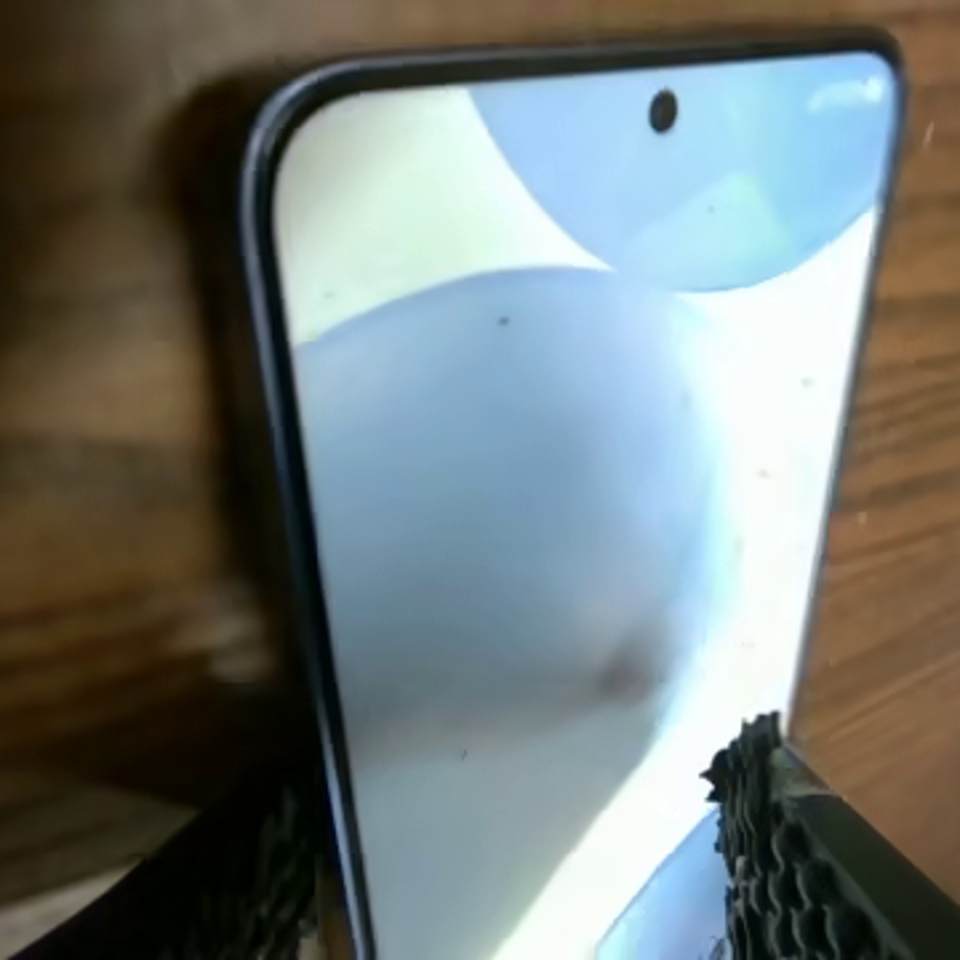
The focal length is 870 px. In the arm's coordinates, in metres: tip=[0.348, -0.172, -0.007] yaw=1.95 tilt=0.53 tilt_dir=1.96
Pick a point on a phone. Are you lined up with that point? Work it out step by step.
Phone: at (561, 228)
Going straight down, the gripper lands at: (483, 790)
Gap right in the picture ≈ 0.008 m
Gap up in the picture ≈ 0.059 m
Picture right, in the arm's axes = (cos(yaw), sin(yaw)) = (cos(1.95), sin(1.95)) = (-0.370, 0.929)
Picture up, in the arm's axes = (-sin(yaw), cos(yaw)) = (-0.929, -0.370)
Move = gap right × picture right + gap up × picture up = 0.008 × (-0.370, 0.929) + 0.059 × (-0.929, -0.370) = (-0.058, -0.014) m
New position = tip + move = (0.348, -0.172) + (-0.058, -0.014) = (0.290, -0.186) m
Length of the move = √((-0.058)² + (-0.014)²) = 0.060 m
Lined up (within 0.02 m)? 0.060 ≥ 0.02, so no
